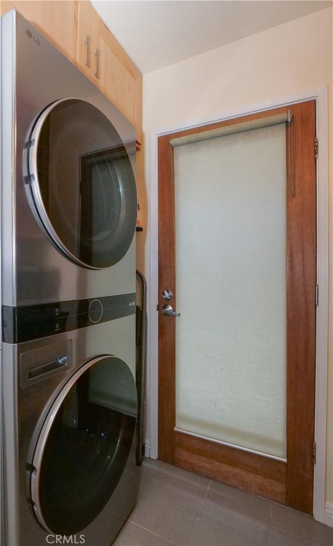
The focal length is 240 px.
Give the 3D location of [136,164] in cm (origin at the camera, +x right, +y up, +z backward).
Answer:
(-20, 74, -161)

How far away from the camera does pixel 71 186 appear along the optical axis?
76 cm

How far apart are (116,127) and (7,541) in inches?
56.6

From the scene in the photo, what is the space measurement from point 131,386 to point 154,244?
85cm

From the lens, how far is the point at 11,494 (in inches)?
25.0

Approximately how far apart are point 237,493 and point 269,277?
1196mm

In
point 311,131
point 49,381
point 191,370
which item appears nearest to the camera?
point 49,381

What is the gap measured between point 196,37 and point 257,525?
8.39 feet

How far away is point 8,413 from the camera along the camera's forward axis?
63cm

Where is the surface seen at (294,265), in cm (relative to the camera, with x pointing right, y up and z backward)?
(67, 4, -124)

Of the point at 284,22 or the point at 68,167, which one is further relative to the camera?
the point at 284,22

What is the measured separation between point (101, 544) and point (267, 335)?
114 centimetres

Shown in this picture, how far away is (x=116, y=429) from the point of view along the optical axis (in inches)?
38.9

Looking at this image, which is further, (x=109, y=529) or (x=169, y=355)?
(x=169, y=355)

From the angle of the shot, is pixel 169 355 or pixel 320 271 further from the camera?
pixel 169 355

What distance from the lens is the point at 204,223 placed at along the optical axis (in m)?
1.44

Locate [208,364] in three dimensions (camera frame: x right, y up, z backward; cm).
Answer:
(26, -56, -143)

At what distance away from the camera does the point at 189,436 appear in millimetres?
1461

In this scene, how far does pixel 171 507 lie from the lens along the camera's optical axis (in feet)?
3.96

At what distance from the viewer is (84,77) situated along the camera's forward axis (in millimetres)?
867

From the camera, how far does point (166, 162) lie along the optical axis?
59.8 inches

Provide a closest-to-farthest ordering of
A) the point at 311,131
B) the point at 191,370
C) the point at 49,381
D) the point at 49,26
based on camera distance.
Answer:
the point at 49,381
the point at 49,26
the point at 311,131
the point at 191,370

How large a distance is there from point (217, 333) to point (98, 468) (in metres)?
0.85
